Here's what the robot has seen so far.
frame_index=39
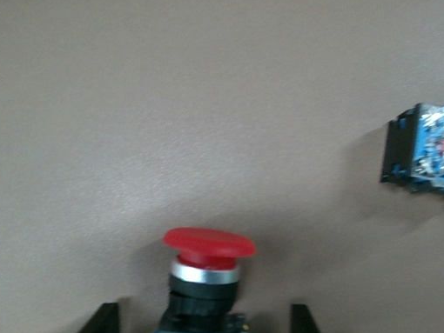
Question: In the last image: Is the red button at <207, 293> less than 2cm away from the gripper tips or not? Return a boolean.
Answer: False

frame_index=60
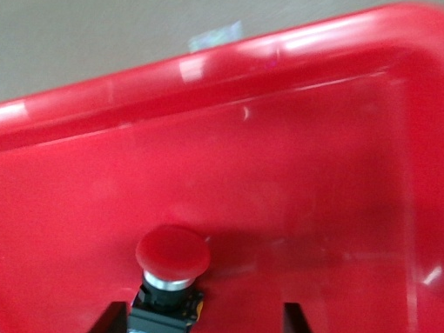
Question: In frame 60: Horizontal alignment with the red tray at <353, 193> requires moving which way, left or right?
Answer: Right

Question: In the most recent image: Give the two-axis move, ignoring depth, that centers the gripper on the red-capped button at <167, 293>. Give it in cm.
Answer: Left 1.9cm, up 0.9cm

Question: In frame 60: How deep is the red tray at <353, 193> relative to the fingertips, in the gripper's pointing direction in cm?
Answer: 1.1cm

